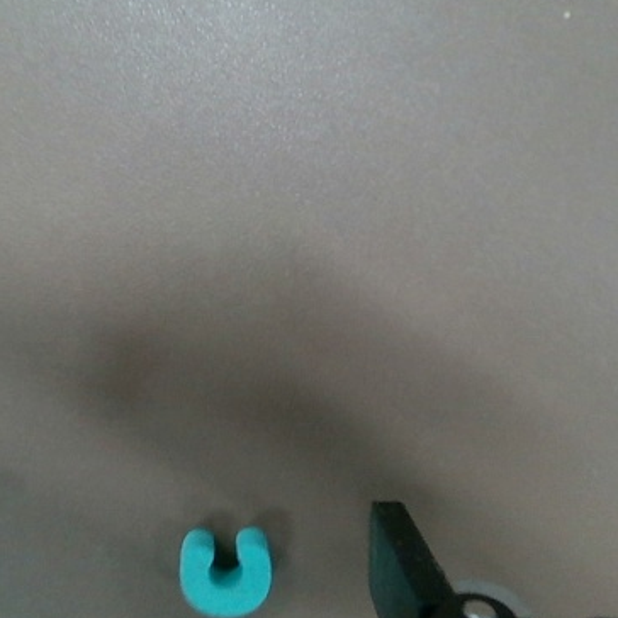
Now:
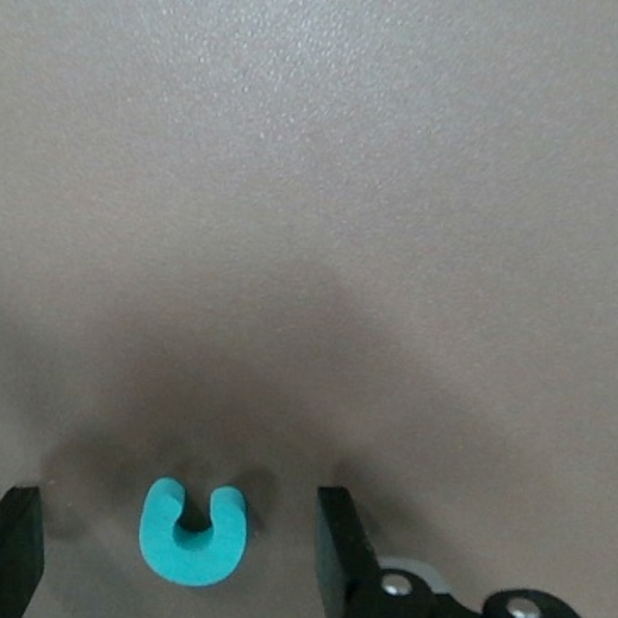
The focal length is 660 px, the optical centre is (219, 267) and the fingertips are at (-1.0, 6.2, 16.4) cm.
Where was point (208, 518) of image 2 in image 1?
[236, 557]
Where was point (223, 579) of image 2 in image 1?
[258, 604]
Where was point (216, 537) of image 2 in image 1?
[245, 571]
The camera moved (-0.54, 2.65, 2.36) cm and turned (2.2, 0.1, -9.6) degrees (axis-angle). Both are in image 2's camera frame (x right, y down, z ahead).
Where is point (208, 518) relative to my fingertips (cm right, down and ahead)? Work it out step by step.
In image 1: (236, 557)
Lens distortion: small
Without the rotation = (236, 557) rotated by (-2.2, -0.1, 9.6) degrees = (184, 586)
Shift in y = 586 - 518 = 68 px
Pixels from centre = 586 - 267 = 319 px
Depth = (focal length × move down - pixels from centre × move ahead) / shift = (660 × 2.65 - 319 × 2.36) / 68 = (1749 - 752.84) / 68 = 996.16 / 68 = 14.6 cm
Right of the camera = (x - centre x) × depth / focal length = (208 - 219) × 14.6 / 660 = -0.2 cm
Down from the camera = (y - centre y) × depth / focal length = (518 - 267) × 14.6 / 660 = 5.6 cm
From the fingertips = (right, down, depth) - fingertips = (-0.2, 5.6, 14.6) - (-1.0, 6.2, 16.4) = (0.8, -0.6, -1.8) cm
Would the fingertips close on that exact spot? yes
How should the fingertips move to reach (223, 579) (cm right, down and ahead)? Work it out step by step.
In image 1: (258, 604)
Lens distortion: small
Without the rotation = (258, 604) rotated by (-2.2, -0.1, 9.6) degrees = (198, 638)
Shift in y = 638 - 579 = 59 px
Pixels from centre = 638 - 267 = 371 px
Depth = (focal length × move down - pixels from centre × move ahead) / shift = (660 × 2.65 - 371 × 2.36) / 59 = (1749 - 875.56) / 59 = 873.44 / 59 = 14.8 cm
Right of the camera = (x - centre x) × depth / focal length = (223 - 219) × 14.8 / 660 = 0.1 cm
Down from the camera = (y - centre y) × depth / focal length = (579 - 267) × 14.8 / 660 = 7.0 cm
From the fingertips = (right, down, depth) - fingertips = (0.1, 7.0, 14.8) - (-1.0, 6.2, 16.4) = (1.1, 0.8, -1.6) cm
Would the fingertips close on that exact spot? yes
